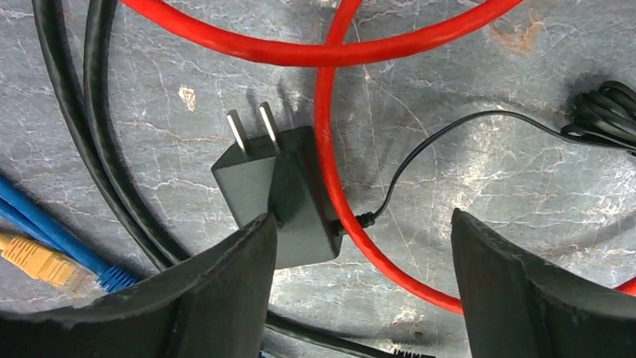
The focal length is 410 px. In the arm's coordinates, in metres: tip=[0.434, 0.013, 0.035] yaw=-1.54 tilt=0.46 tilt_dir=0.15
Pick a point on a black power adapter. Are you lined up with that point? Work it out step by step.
Black power adapter: at (266, 170)
Spot straight below the gripper: (368, 190)
Offset right in the image ≈ -0.034 m
Offset up in the image ≈ 0.020 m
Image right, in the arm's axes = (cos(yaw), sin(yaw)) = (cos(-1.54), sin(-1.54)) = (0.031, -1.000)
Image up, in the arm's axes = (-sin(yaw), cos(yaw)) = (1.000, 0.031)
Move = offset right × image right + offset up × image up = -0.034 × (0.031, -1.000) + 0.020 × (1.000, 0.031) = (0.019, 0.035) m
Target = tip + move = (0.434, 0.013) + (0.019, 0.035) = (0.453, 0.048) m
Distance to move = √(0.019² + 0.035²) = 0.040 m
Lined up (within 0.02 m)? 0.040 ≥ 0.02, so no
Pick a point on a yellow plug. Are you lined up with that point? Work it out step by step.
Yellow plug: at (38, 260)
Spot straight below the gripper: (368, 190)
Offset right in the image ≈ -0.151 m
Offset up in the image ≈ -0.035 m
Image right, in the arm's axes = (cos(yaw), sin(yaw)) = (cos(-1.54), sin(-1.54)) = (0.031, -1.000)
Image up, in the arm's axes = (-sin(yaw), cos(yaw)) = (1.000, 0.031)
Move = offset right × image right + offset up × image up = -0.151 × (0.031, -1.000) + (-0.035) × (1.000, 0.031) = (-0.040, 0.150) m
Target = tip + move = (0.434, 0.013) + (-0.040, 0.150) = (0.394, 0.163) m
Distance to move = √((-0.040)² + 0.150²) = 0.155 m
Lined up (within 0.02 m)? 0.155 ≥ 0.02, so no
